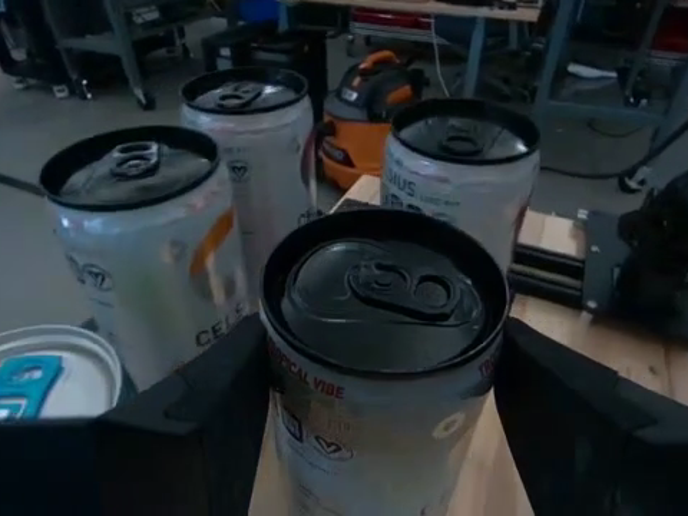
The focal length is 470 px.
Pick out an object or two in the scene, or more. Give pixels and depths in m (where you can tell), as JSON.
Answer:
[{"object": "blue can", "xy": [16, 387]}, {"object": "drink can", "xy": [303, 394], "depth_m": 0.091}]

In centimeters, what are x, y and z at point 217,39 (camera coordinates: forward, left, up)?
(280.7, 76.5, 131.9)

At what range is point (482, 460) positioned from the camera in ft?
1.245

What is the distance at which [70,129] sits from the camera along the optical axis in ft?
9.536

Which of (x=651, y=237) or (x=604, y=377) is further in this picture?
(x=651, y=237)

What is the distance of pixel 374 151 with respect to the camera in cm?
210.8

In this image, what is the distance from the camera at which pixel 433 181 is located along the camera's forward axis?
7.38 inches

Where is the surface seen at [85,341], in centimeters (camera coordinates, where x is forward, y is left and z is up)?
(28.5, 16.0, -5.2)

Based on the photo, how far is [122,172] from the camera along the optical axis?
0.139m

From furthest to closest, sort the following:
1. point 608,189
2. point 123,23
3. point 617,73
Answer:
point 123,23, point 617,73, point 608,189

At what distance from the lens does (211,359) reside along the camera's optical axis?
0.261 ft

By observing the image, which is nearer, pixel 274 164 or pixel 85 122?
pixel 274 164

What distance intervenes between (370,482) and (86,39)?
12.113 feet

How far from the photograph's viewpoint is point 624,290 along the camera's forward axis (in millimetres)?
497

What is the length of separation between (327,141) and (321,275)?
2.216 m

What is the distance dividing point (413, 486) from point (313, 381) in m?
0.039

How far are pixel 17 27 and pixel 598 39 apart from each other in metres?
3.820

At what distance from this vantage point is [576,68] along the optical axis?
103.75 inches
